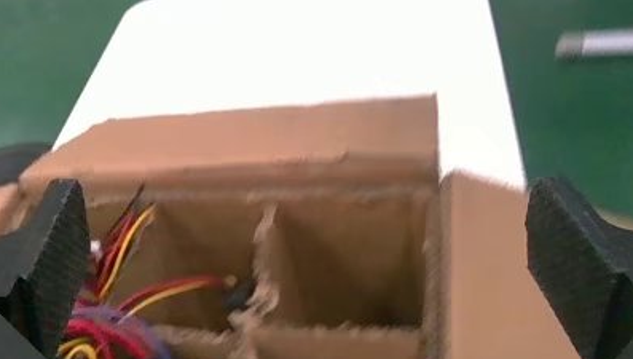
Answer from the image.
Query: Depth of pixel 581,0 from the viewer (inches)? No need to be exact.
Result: The range from the camera to pixel 581,0 is 76 inches.
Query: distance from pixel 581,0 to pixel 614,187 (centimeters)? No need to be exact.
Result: The estimated distance from pixel 614,187 to pixel 581,0 is 71 centimeters.
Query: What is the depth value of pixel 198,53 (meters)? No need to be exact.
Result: Pixel 198,53 has a depth from the camera of 0.95 meters.
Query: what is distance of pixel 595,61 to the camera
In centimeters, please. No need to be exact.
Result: Pixel 595,61 sits 173 centimeters from the camera.
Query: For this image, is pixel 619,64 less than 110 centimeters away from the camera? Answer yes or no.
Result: no
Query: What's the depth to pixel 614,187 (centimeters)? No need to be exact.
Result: Seen from the camera, pixel 614,187 lies at a depth of 144 centimeters.
